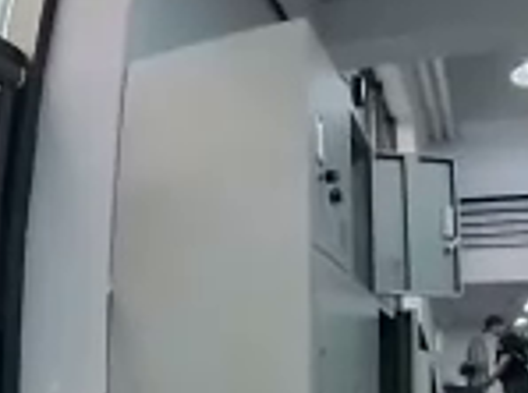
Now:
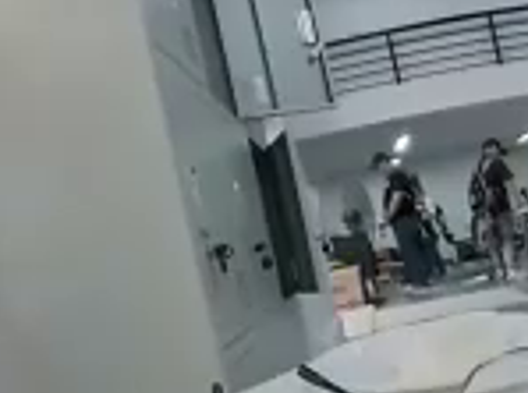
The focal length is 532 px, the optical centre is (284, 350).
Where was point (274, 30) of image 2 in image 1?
[420, 218]
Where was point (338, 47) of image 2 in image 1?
[488, 204]
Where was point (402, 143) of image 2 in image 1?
out of view
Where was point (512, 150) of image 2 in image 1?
out of view
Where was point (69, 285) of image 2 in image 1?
out of view
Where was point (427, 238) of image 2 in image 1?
out of view
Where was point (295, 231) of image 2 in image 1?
out of view
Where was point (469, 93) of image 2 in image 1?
out of view
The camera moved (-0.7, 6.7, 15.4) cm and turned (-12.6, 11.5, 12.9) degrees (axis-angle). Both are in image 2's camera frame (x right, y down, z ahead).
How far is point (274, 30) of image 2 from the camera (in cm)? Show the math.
Match in image 1: (420, 218)
Lens distortion: too large to triangulate
Depth by eye: about 118.1 cm
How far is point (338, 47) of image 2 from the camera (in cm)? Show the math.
Match in image 1: (488, 204)
Lens distortion: too large to triangulate
Depth by eye: about 524.1 cm
